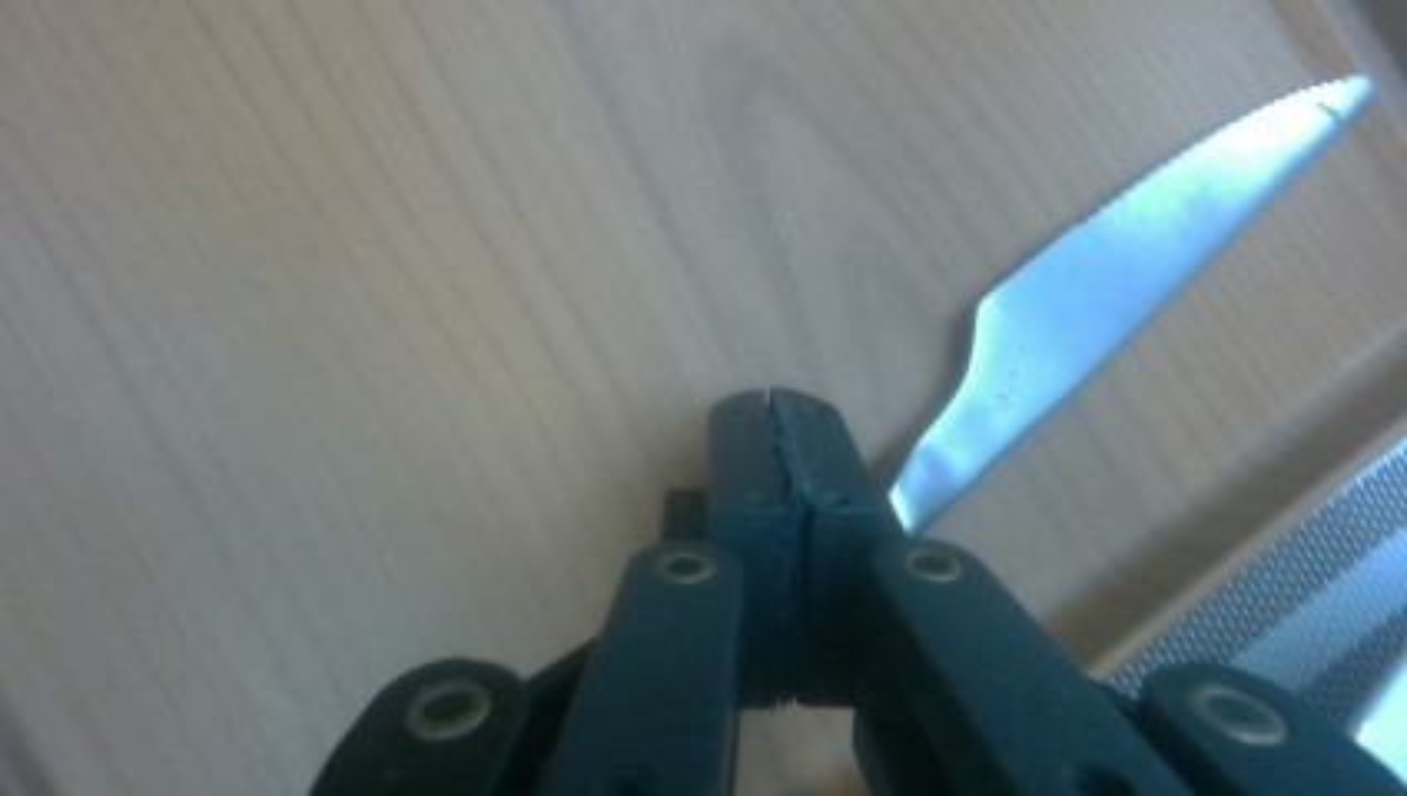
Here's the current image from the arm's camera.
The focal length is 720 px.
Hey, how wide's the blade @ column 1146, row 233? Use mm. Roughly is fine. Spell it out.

Twenty-one millimetres

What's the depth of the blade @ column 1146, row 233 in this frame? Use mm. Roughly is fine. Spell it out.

One hundred thirty-one millimetres

